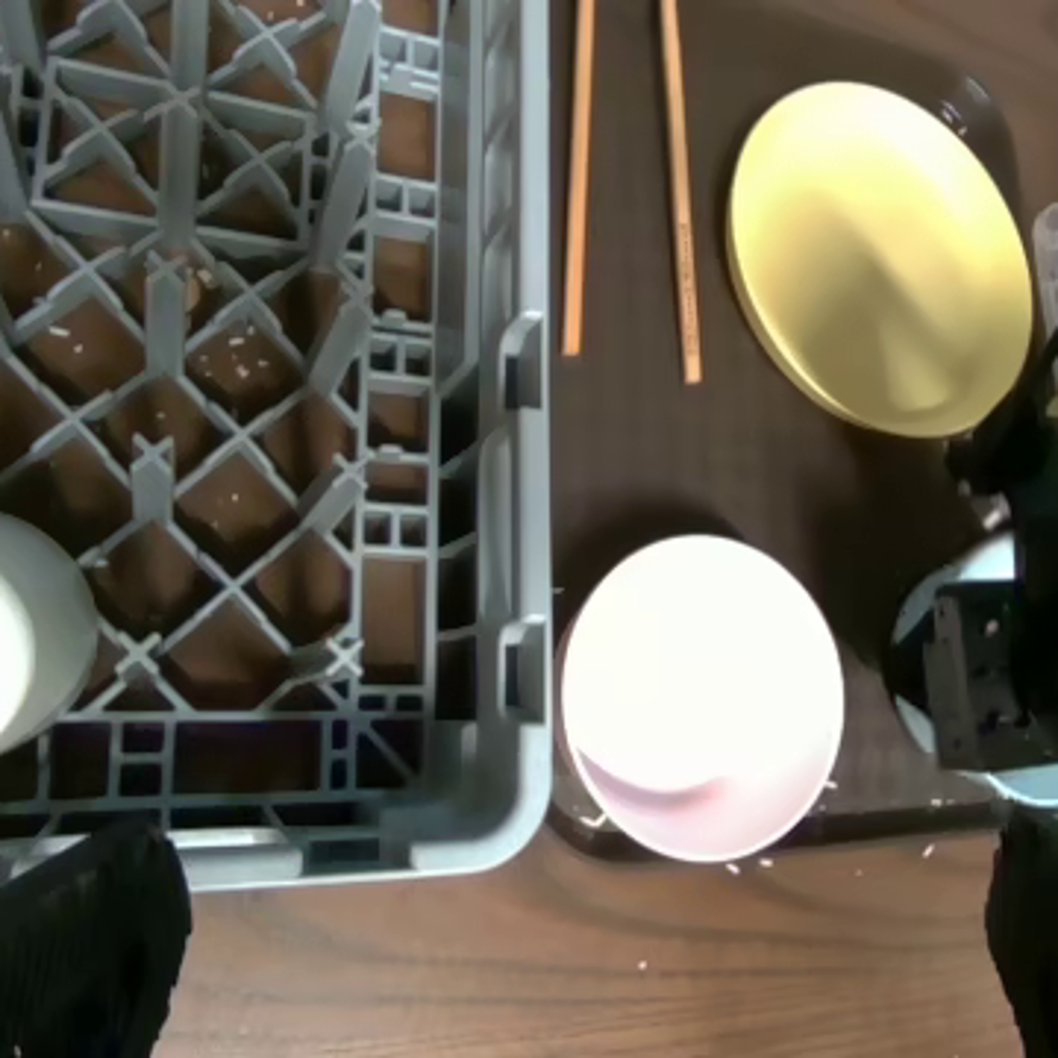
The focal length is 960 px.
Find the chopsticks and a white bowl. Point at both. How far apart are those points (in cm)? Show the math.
Chopsticks: pixel (580, 177), depth: about 41.8 cm
White bowl: pixel (700, 692), depth: about 40.2 cm
Offset in the image plane: about 22.8 cm
Depth offset = 41.8 - 40.2 = 1.6 cm
Distance = sqrt(offset in the image plane^2 + depth offset^2) = sqrt(22.8^2 + 1.6^2) = 22.9 cm
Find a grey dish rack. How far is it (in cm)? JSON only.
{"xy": [216, 324], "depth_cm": 34.4}
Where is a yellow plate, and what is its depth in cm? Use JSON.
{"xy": [877, 216], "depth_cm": 49.0}
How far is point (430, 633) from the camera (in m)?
0.355
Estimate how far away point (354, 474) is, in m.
0.277
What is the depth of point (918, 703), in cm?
39.3
